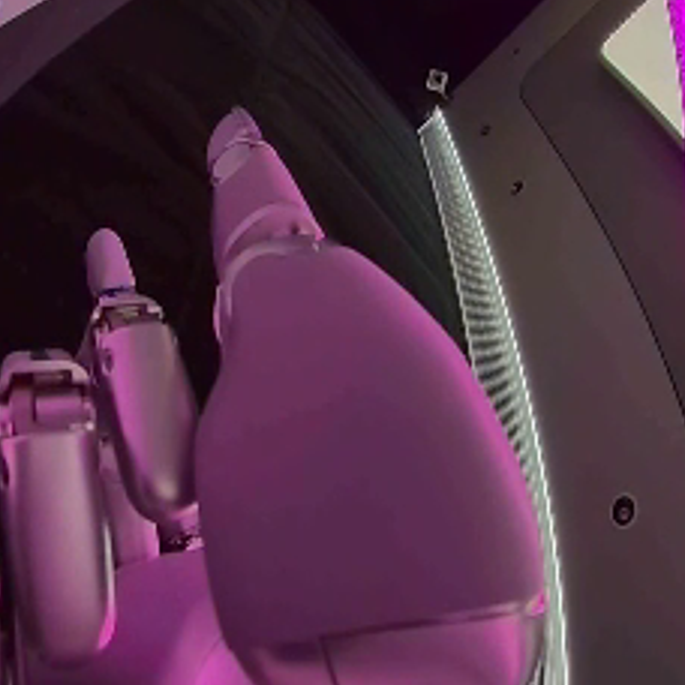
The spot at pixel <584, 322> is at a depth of 151 centimeters.
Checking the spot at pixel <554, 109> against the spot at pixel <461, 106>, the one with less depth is the spot at pixel <554, 109>.
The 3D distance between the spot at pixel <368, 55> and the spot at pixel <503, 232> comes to 124 centimeters.
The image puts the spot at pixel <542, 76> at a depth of 210 centimeters.
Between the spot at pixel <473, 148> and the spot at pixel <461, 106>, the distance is 36 centimeters.
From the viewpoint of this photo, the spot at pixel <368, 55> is 235 centimeters away.
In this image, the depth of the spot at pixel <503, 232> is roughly 193 centimeters.
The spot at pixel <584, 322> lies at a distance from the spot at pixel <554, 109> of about 103 centimeters.
